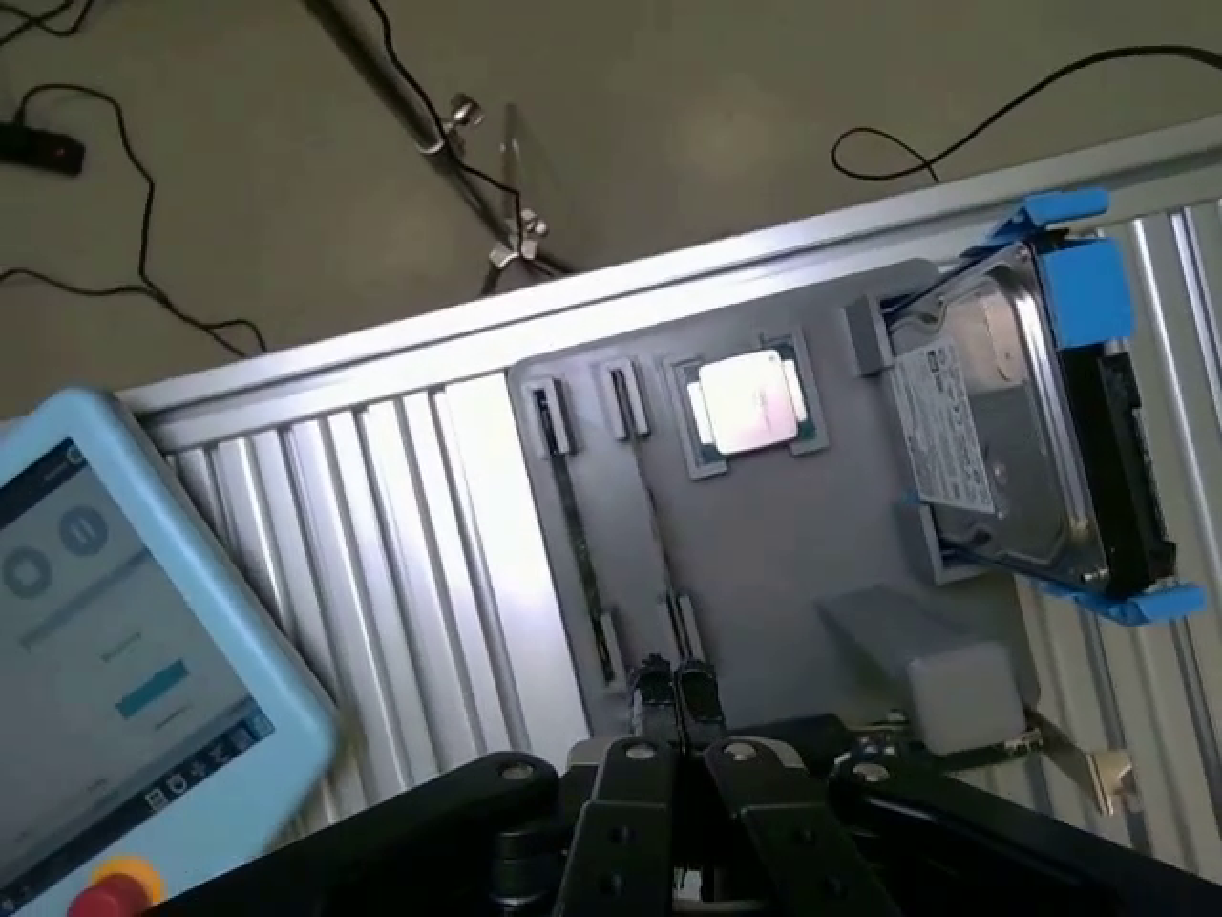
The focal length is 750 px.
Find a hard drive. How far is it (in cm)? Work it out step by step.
Position in the image: (1020, 428)
Edges: (982, 261), (1062, 584)
Apparent size = √((1062 − 982)² + (584 − 261)²) = 333 px
Physical size ≈ 9.9 cm
Depth = focal length × physical size / apparent size = 750 × 9.9 / 333 = 22.3 cm
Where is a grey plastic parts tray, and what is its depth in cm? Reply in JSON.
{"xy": [753, 535], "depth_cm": 34.9}
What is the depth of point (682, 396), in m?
0.343
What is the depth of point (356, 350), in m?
0.369
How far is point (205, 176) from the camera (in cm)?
125.4
